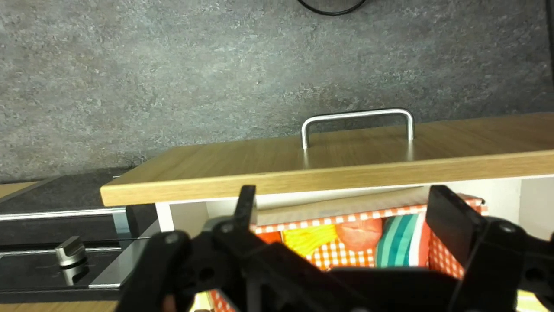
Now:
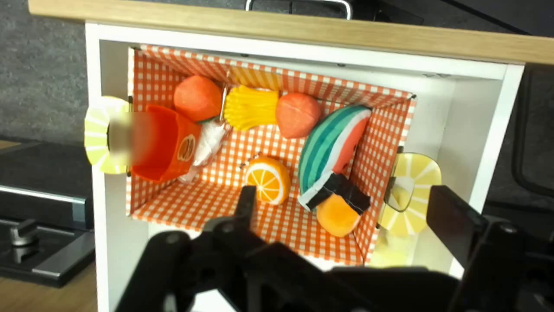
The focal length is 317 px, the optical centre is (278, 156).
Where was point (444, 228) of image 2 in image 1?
on the gripper
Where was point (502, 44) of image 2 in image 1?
out of view
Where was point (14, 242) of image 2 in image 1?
[62, 262]
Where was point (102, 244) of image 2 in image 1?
[168, 226]
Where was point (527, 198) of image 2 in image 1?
out of view
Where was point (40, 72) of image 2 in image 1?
[46, 106]
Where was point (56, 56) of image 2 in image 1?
[59, 86]
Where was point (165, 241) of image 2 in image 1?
on the gripper
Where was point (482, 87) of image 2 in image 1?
out of view
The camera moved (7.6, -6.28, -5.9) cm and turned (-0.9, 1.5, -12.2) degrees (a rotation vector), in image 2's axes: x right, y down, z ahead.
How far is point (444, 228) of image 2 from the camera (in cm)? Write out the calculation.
Same point in image 1: it moves with the camera, so can't triangulate
Depth by eye ≈ 14.2 cm
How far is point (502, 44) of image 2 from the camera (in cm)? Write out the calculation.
Same point in image 1: out of view, so can't triangulate
Depth by eye ≈ 25.4 cm
